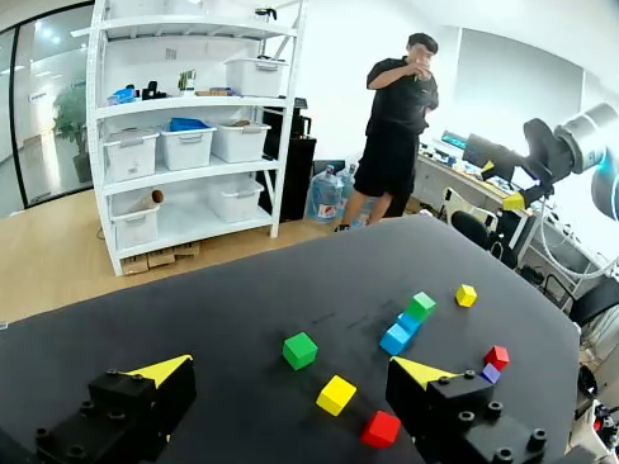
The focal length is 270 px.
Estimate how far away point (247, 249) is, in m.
1.747
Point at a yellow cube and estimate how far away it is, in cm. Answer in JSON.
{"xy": [335, 396], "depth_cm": 25.7}
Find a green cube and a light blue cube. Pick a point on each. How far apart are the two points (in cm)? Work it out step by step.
Green cube: at (298, 349), depth: about 30.4 cm
Light blue cube: at (397, 336), depth: about 33.4 cm
Gap across the image: about 13.6 cm
Depth gap = 33.4 - 30.4 = 3.0 cm
Distance = sqrt(gap across the image^2 + depth gap^2) = sqrt(13.6^2 + 3.0^2) = 13.9 cm
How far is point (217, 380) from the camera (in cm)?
28.1
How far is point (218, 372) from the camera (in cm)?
29.1
